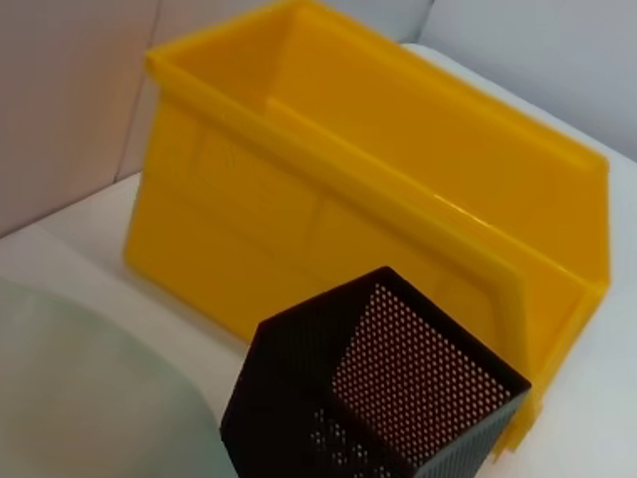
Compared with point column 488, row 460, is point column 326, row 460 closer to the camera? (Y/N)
Y
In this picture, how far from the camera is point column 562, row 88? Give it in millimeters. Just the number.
844
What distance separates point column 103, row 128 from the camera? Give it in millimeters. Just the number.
517
